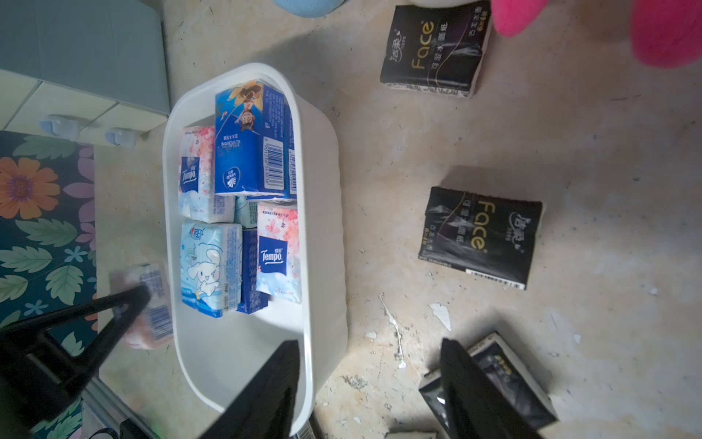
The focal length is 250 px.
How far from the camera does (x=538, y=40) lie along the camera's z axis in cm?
14.6

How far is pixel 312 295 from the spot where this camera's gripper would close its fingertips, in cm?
7.1

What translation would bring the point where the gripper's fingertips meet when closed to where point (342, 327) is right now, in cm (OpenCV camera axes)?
(-1.4, 3.5, 10.6)

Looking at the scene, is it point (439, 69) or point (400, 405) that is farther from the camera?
point (400, 405)

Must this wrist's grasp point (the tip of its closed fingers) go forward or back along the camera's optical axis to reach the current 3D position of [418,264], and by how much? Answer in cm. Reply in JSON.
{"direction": "forward", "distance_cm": 8.9}

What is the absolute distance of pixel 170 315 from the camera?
247 mm

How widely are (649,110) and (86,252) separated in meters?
0.82

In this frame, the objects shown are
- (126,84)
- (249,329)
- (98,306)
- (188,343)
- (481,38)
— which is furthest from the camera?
(126,84)

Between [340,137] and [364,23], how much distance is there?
8.5 cm

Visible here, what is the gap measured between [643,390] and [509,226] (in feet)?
0.35

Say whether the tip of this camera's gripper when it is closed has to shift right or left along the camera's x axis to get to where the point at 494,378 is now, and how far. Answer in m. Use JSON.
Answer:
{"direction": "right", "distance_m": 0.079}

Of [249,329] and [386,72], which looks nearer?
[386,72]

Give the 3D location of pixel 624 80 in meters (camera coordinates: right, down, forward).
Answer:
(0.140, -0.066, 0.129)

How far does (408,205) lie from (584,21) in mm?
137

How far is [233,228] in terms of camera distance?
20.3 cm

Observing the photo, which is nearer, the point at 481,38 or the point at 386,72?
the point at 481,38

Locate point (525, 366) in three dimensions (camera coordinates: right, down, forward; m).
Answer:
(0.105, 0.089, 0.155)

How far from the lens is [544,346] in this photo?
150 mm

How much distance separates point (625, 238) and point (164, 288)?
357 millimetres

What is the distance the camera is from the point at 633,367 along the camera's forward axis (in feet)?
0.43

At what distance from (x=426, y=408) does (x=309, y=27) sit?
0.31 metres

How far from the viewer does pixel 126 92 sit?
0.934ft

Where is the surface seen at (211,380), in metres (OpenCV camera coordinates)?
(-0.133, 0.139, 0.222)

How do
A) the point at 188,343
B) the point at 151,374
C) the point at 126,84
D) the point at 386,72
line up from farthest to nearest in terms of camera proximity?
the point at 151,374
the point at 126,84
the point at 188,343
the point at 386,72

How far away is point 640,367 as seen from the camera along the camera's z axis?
0.13 metres

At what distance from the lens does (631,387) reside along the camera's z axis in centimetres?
13.3

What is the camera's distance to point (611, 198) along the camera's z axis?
13.4 cm
